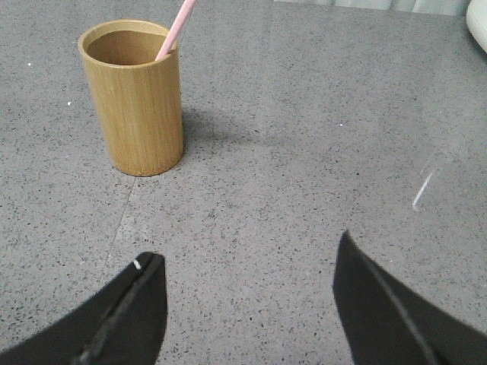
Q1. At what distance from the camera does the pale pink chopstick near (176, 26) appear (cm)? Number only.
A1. 29.4

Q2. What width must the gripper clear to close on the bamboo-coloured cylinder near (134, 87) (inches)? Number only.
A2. 3.0

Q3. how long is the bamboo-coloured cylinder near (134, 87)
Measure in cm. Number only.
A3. 14.9

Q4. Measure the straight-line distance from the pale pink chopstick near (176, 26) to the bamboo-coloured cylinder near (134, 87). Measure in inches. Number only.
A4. 2.4

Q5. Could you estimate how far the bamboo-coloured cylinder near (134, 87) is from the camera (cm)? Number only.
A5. 31.1

